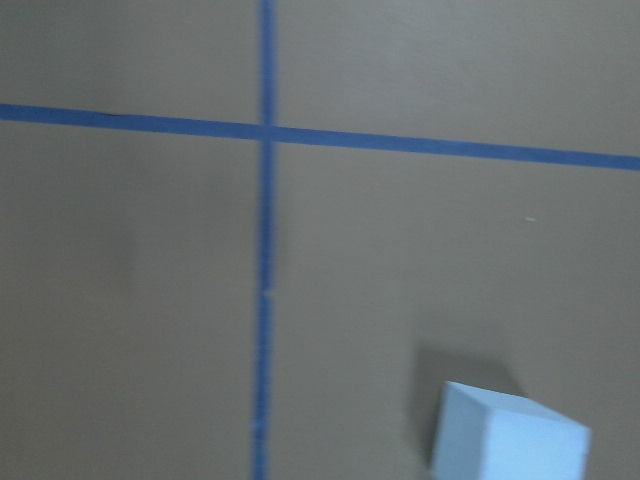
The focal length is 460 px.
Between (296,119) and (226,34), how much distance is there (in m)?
0.07

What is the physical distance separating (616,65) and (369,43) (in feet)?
0.60

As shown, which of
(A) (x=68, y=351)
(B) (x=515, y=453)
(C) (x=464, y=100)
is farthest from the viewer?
(C) (x=464, y=100)

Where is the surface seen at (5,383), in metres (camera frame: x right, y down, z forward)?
(-0.193, 0.087, 0.284)

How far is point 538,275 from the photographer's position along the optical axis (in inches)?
12.75

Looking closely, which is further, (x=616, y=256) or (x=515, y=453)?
(x=616, y=256)

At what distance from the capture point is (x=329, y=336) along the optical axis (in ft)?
1.00

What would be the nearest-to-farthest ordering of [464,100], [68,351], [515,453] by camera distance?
[515,453] < [68,351] < [464,100]

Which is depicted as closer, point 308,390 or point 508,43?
point 308,390

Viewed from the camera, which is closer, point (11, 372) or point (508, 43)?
point (11, 372)

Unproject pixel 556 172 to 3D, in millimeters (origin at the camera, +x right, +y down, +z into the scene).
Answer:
(167, -49, 327)

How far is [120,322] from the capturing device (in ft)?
0.96

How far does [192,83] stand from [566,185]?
0.27m

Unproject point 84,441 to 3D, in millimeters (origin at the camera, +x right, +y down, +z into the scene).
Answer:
(-147, 124, 288)

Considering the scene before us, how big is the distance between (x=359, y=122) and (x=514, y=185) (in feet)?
0.38

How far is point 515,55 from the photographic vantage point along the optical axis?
0.33 meters

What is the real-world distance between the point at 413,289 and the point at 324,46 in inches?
6.84

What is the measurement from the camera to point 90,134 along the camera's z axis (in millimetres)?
293

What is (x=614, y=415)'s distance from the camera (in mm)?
328

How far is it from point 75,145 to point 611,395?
400 millimetres

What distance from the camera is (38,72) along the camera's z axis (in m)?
0.29

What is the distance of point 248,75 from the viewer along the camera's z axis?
305 millimetres

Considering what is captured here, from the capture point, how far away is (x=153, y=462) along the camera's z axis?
292mm
